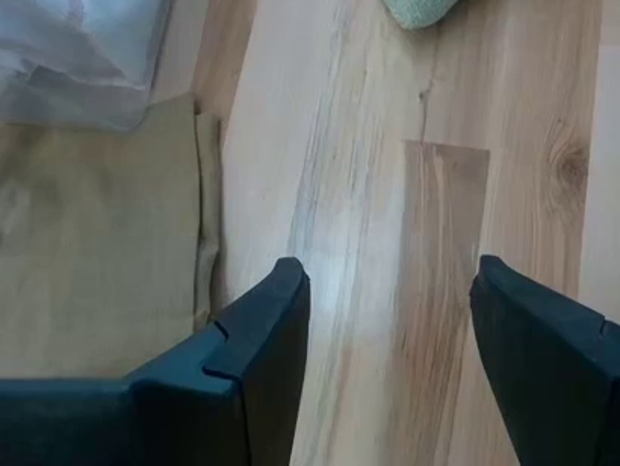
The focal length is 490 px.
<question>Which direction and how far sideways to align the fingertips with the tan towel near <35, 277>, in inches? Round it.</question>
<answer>Left 6 inches</answer>
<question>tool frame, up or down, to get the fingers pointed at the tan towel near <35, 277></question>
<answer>Down</answer>
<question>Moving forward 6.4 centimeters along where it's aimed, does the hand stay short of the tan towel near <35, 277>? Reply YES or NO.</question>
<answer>YES</answer>
